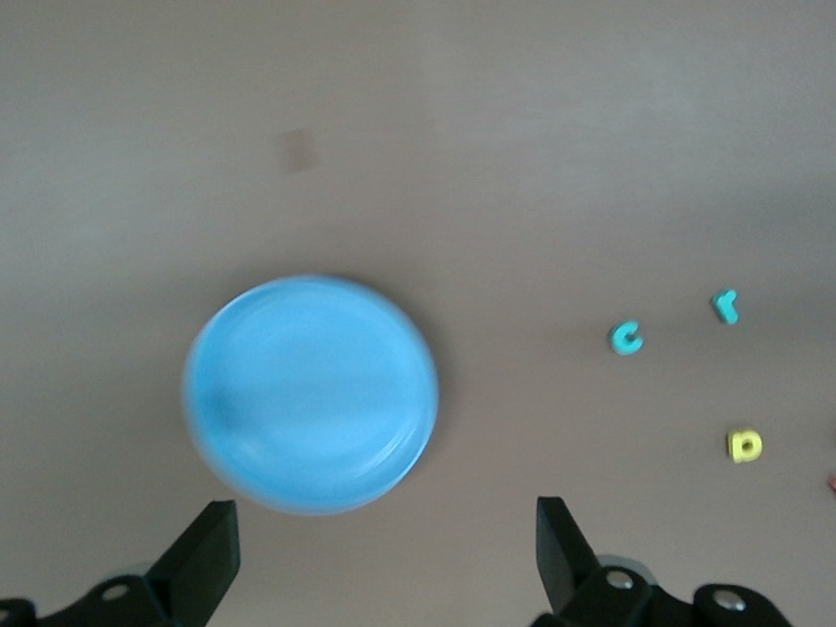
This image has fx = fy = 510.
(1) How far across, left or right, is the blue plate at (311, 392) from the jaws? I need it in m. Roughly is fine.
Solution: 0.08 m left.
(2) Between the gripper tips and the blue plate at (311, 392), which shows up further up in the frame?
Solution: The blue plate at (311, 392).
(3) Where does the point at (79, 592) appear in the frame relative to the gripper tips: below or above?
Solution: Below.
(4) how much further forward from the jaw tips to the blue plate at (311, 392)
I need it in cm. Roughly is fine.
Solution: Around 26 cm.
